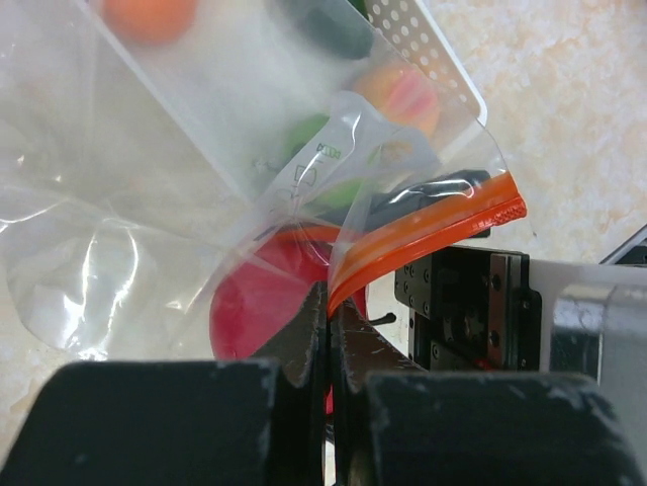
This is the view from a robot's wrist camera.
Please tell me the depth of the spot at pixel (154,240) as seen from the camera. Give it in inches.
From the viewpoint of this photo, the spot at pixel (154,240) is 13.5 in away.
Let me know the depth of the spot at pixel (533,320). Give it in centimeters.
From the lens, the spot at pixel (533,320) is about 13.2 cm away.
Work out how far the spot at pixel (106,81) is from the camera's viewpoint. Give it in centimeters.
The estimated depth of the spot at pixel (106,81) from the camera is 32.2 cm.
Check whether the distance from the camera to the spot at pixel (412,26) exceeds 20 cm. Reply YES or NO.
YES
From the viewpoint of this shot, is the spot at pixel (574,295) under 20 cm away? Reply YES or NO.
YES
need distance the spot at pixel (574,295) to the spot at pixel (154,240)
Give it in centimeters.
The real-world distance between the spot at pixel (574,295) and the spot at pixel (154,240) is approximately 33.0 cm.
